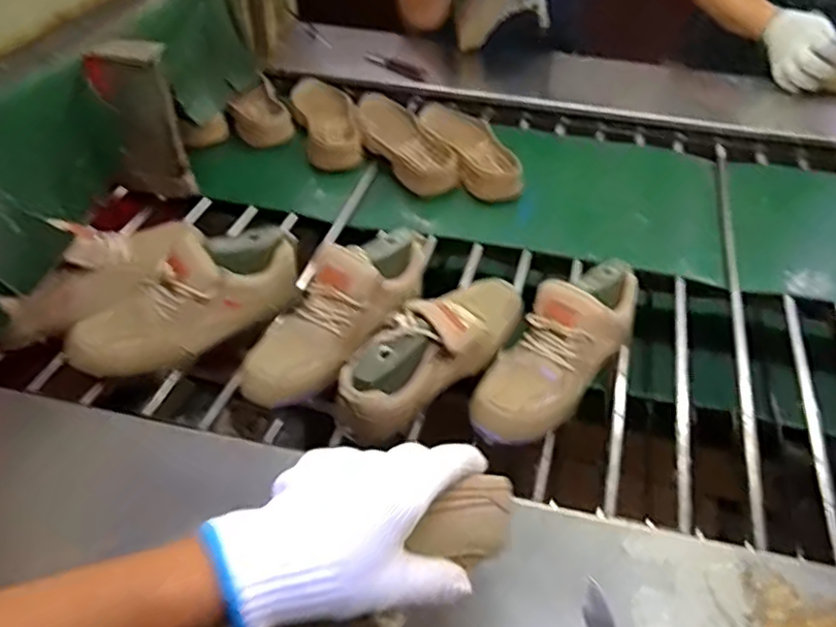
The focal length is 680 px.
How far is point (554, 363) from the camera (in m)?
0.69
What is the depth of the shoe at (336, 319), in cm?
76.1
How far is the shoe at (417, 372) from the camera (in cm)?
72.9
